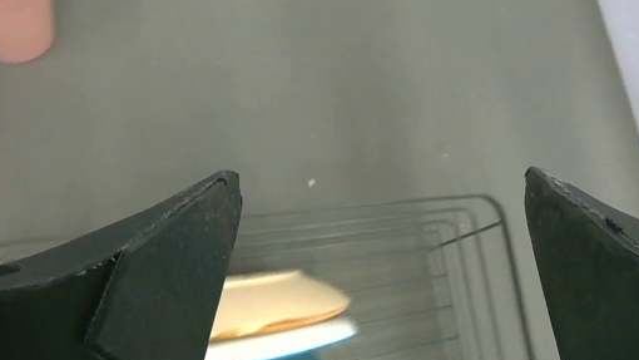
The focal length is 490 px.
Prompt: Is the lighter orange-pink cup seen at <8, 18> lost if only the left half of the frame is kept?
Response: No

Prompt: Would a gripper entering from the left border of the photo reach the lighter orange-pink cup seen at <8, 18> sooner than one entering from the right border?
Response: Yes

